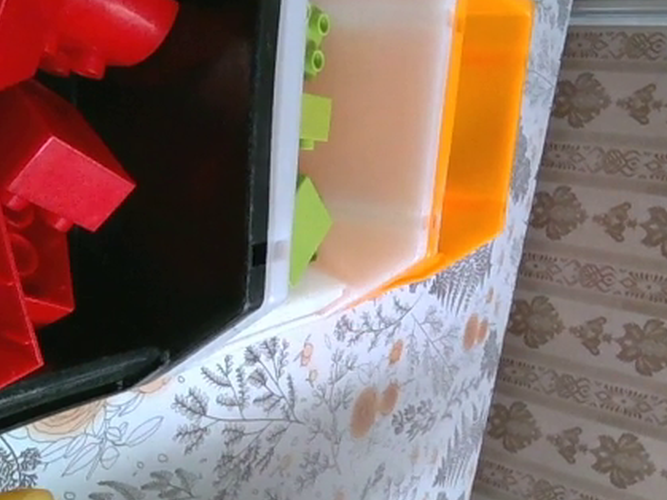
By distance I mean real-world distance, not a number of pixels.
* **the spot at pixel (94, 61) → the spot at pixel (516, 10) length:** 25.8cm
* **distance camera to the spot at pixel (94, 61):** 17.7cm
* **viewer distance to the spot at pixel (376, 10):** 26.8cm
* **the spot at pixel (132, 492) depth:** 26.7cm
* **more distant: the spot at pixel (234, 198) or the spot at pixel (398, 445):** The spot at pixel (398, 445)
* **the spot at pixel (516, 10) range from camera:** 35.3cm
